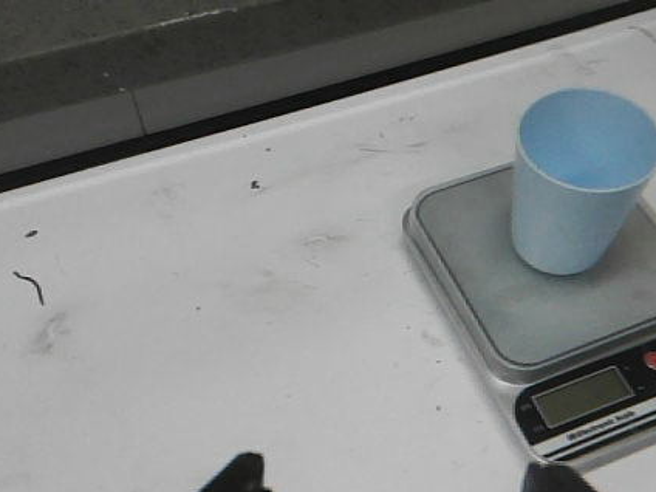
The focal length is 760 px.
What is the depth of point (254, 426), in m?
0.427
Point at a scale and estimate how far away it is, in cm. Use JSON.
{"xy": [605, 359], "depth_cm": 43.4}
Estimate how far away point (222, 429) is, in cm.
42.5
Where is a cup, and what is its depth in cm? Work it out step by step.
Location: (588, 147)
Edge pixels: (523, 259), (616, 95)
Size in pixels = sqrt((616 - 523)^2 + (259 - 95)^2) = 189 px
True size ≈ 10.1 cm
Distance = focal length * true size / size in pixels = 760 * 10.1 / 189 = 40.6 cm
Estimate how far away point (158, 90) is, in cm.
51.4
